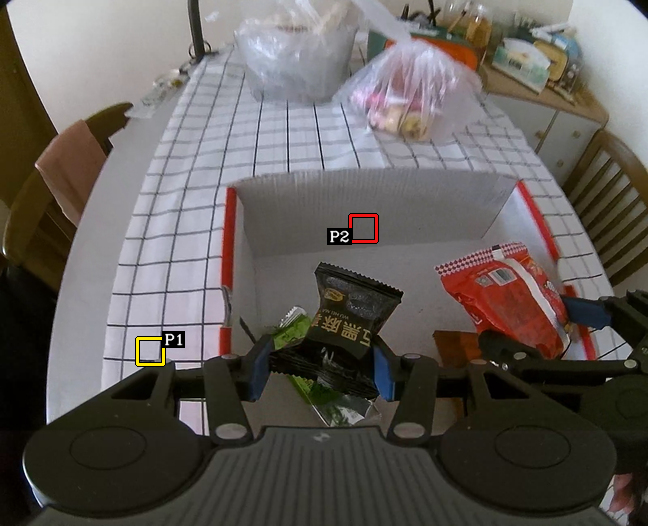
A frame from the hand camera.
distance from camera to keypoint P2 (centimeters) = 29.5
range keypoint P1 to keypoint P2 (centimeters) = 24.7
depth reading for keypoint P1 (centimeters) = 26.3
